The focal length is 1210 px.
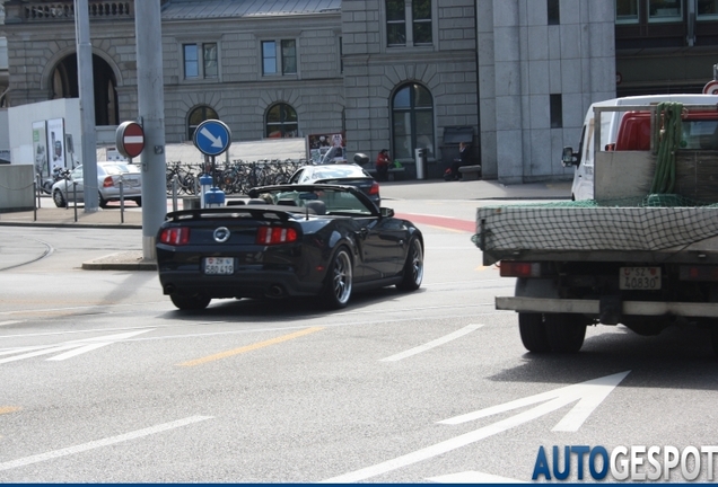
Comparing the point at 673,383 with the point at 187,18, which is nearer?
the point at 673,383

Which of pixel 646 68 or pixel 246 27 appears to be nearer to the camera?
pixel 646 68

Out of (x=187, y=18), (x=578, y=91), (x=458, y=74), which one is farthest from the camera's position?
(x=187, y=18)

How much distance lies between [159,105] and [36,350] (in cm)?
920

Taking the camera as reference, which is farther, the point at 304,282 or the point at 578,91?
the point at 578,91

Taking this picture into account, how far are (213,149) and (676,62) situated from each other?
101 feet

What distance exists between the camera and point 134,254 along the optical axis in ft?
68.8

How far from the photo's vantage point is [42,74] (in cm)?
7544

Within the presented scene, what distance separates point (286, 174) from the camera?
49.6 m

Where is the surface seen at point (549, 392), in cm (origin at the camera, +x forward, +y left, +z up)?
(816, -128, -101)

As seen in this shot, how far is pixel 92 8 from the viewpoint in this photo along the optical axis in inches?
2997

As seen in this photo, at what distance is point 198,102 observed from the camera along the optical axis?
74.1 metres

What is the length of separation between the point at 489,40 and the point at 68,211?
1866cm

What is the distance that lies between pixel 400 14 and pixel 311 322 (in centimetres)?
4152

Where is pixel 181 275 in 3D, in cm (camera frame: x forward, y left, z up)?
(1309, 192, -35)

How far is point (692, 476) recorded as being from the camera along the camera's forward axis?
5.83 m

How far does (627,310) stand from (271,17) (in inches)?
2636

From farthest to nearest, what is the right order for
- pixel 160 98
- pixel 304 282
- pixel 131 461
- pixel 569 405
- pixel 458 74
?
pixel 458 74 → pixel 160 98 → pixel 304 282 → pixel 569 405 → pixel 131 461

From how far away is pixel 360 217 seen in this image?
48.2ft

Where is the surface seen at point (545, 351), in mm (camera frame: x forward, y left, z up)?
(9898, -1524, -879)

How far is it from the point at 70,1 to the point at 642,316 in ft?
231

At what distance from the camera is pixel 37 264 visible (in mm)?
21672

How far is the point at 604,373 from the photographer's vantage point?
8.95 m
